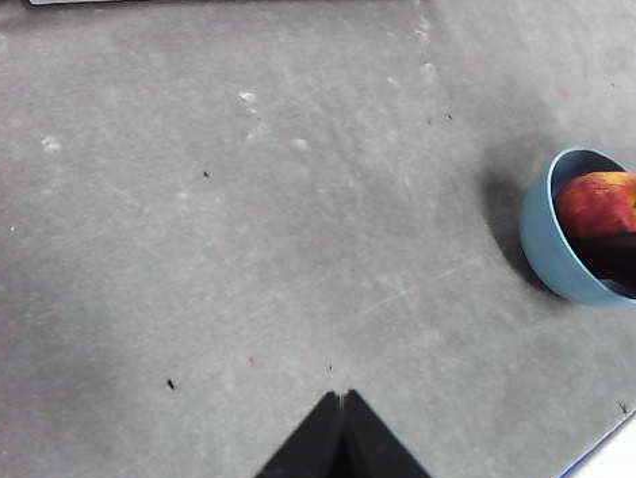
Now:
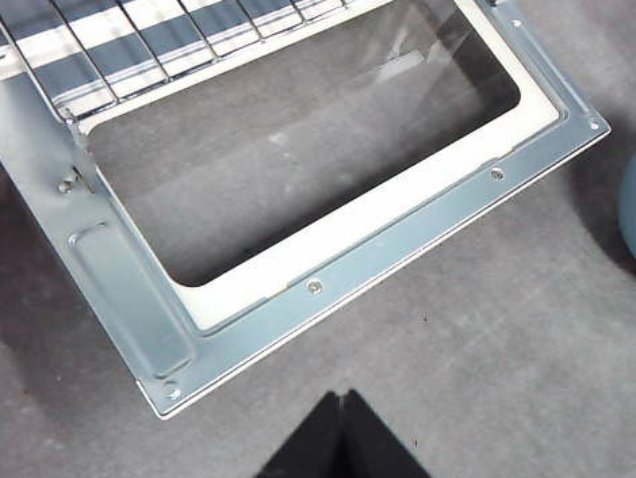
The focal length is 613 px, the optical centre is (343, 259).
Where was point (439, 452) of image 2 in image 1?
[349, 380]
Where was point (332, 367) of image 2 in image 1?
[266, 287]
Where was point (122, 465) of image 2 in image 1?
[57, 319]
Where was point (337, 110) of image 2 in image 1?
[301, 89]
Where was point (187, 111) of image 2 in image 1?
[173, 52]
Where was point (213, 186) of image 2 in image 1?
[185, 115]
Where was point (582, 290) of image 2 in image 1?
[484, 282]
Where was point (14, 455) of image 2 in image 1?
out of view
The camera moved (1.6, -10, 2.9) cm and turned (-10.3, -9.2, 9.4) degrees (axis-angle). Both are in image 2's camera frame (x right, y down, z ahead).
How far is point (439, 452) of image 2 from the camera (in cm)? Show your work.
Match in image 1: (349, 380)
Lens distortion: small
Corrected for the turn = (349, 380) rotated by (10.3, 9.2, -9.4) degrees = (458, 259)
Disparity in y = 259 − 452 = -193 px
Pixels from centre = 259 − 259 = 0 px
Depth = (focal length × move down − pixels from centre × move ahead) / disparity = (613 × (-10) − 0 × 2.9) / (-193) = (-6130 − 0) / (-193) = -6130 / (-193) = 31.8 cm
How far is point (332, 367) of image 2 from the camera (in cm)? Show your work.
Match in image 1: (266, 287)
Lens distortion: small
Corrected for the turn = (266, 287) rotated by (10.3, 9.2, -9.4) degrees = (361, 181)
Disparity in y = 181 − 367 = -186 px
Pixels from centre = 181 − 259 = -78 px
Depth = (focal length × move down − pixels from centre × move ahead) / disparity = (613 × (-10) − (-78) × 2.9) / (-186) = (-6130 − (-226.2)) / (-186) = -5903.8 / (-186) = 31.7 cm
